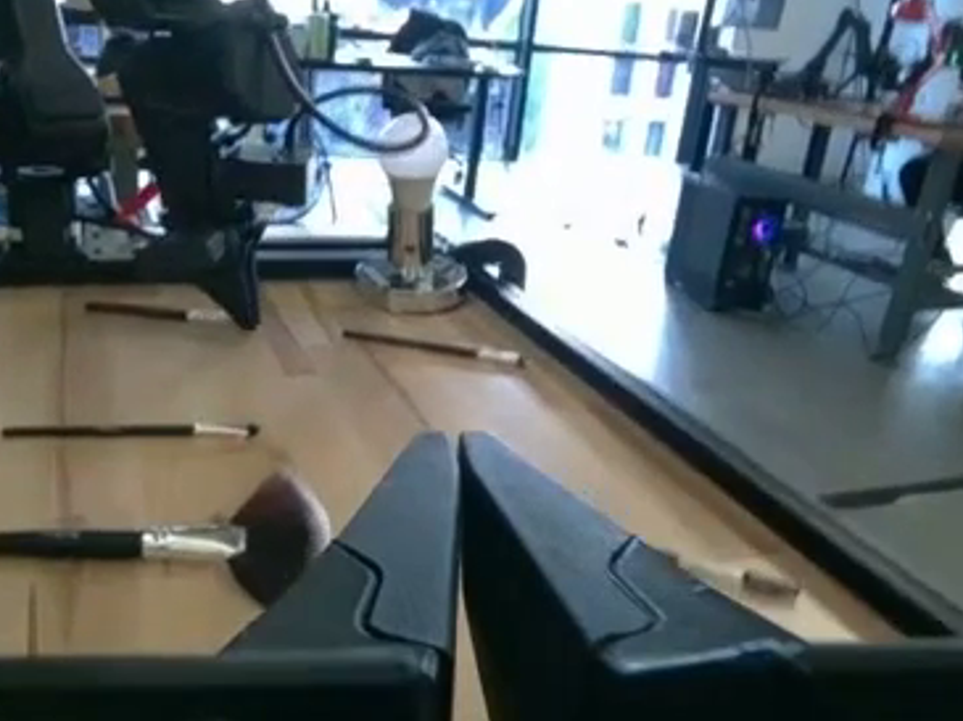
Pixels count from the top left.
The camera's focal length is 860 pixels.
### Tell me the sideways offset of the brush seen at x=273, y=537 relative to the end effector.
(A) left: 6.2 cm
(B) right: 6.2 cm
A

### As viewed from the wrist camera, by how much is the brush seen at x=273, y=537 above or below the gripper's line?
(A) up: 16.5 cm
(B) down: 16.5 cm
B

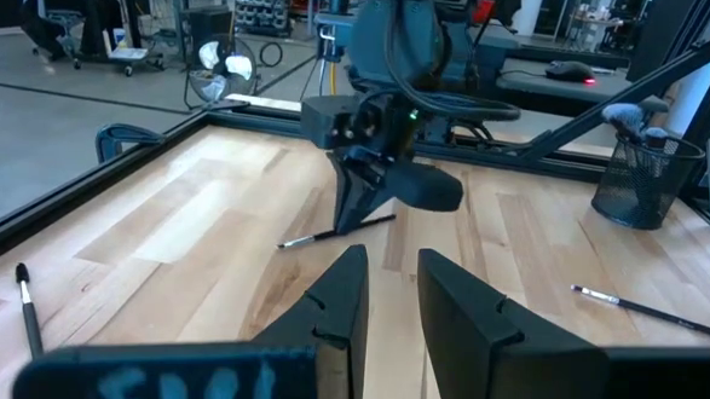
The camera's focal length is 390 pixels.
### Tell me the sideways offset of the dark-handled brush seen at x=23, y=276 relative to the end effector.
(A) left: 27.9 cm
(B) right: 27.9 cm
A

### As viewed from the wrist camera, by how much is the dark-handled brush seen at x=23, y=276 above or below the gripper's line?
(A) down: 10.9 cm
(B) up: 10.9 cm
A

